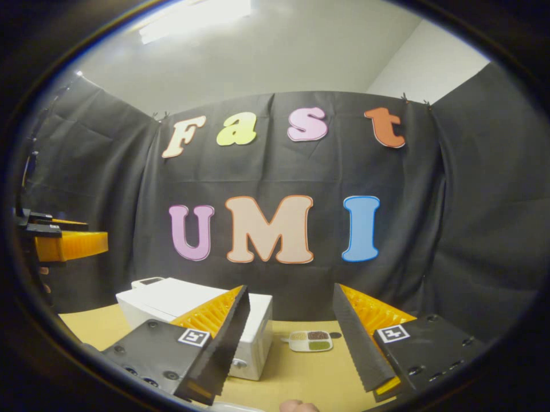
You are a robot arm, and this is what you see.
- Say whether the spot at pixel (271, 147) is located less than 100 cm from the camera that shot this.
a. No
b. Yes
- b.
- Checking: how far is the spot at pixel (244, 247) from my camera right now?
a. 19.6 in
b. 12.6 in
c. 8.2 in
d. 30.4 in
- d.
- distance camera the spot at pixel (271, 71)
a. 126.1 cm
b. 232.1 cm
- a.
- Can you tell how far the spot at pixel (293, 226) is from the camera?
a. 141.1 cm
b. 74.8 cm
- b.
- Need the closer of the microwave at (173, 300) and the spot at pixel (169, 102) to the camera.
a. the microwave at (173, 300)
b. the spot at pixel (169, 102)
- a.
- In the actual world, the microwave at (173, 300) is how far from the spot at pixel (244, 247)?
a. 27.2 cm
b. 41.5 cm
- b.
